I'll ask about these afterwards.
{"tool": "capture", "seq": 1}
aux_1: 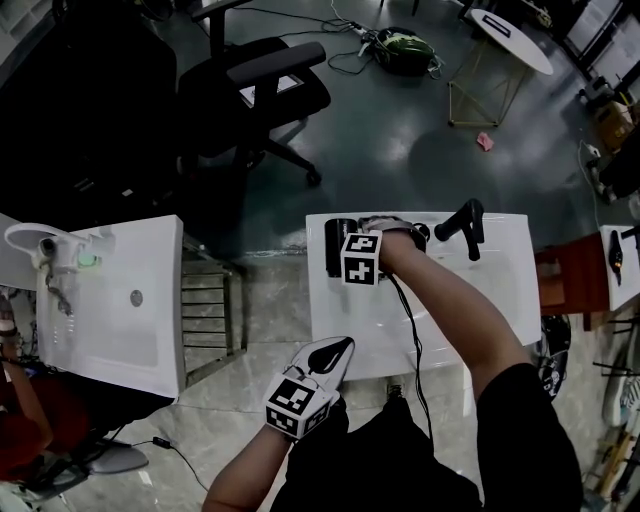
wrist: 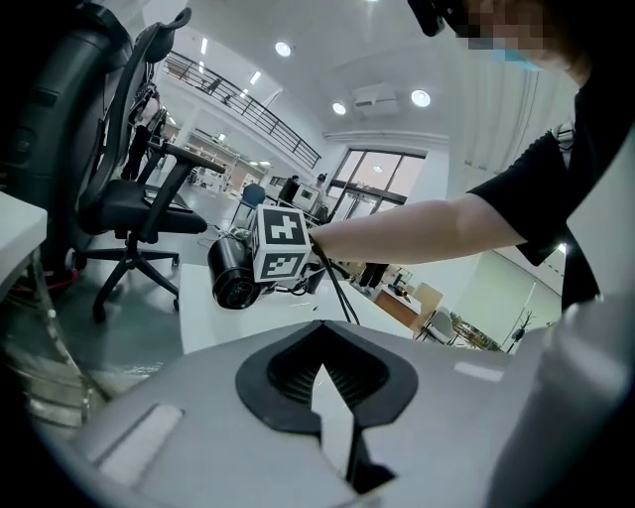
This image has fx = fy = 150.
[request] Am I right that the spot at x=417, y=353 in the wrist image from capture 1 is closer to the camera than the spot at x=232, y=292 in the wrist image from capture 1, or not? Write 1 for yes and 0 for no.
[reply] 1
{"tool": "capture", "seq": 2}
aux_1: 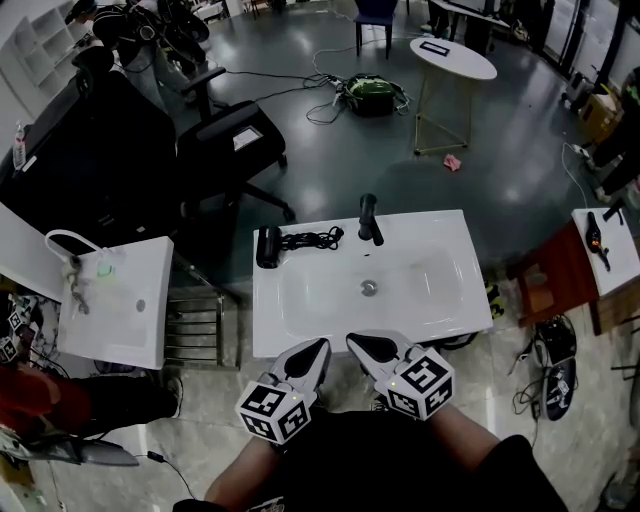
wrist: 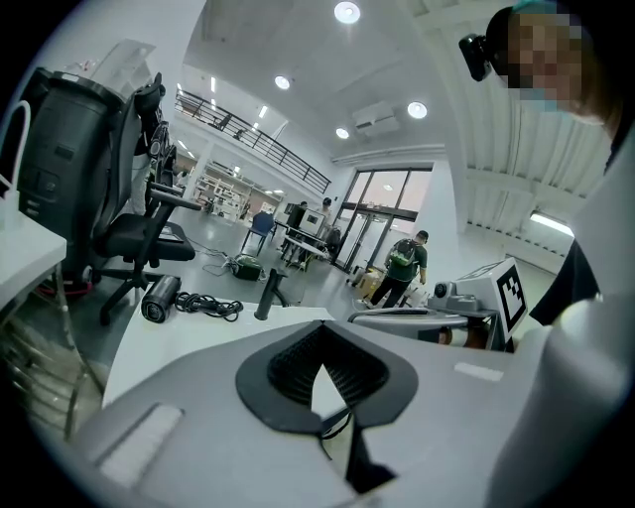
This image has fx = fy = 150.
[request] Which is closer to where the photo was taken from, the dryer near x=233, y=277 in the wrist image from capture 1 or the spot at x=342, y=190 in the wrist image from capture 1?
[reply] dryer near x=233, y=277 in the wrist image from capture 1
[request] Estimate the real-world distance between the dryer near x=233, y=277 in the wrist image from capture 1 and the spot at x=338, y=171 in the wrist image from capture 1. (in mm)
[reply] 6523
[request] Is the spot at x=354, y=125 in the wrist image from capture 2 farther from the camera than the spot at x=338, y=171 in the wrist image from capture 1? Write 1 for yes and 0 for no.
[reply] 0
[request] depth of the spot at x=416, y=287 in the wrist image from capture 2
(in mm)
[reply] 2909
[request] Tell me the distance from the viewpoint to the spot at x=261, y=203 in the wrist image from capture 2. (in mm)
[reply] 5269
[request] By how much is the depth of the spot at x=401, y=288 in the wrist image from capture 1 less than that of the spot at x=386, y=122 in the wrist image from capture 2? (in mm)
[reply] 2197
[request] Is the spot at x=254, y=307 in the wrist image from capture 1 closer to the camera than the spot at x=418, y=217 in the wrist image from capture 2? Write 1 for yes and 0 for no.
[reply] 1
